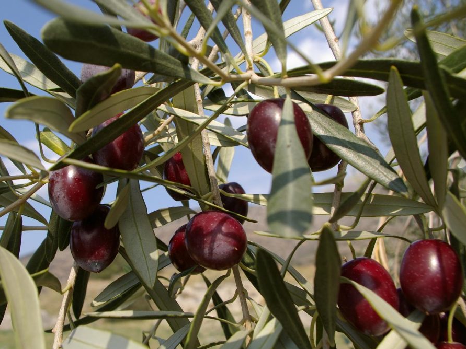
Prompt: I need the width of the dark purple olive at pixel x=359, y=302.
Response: 1.7 centimetres

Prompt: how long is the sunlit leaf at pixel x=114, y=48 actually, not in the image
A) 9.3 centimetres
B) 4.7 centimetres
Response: B

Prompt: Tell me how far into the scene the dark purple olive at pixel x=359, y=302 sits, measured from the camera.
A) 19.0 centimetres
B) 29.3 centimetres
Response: A

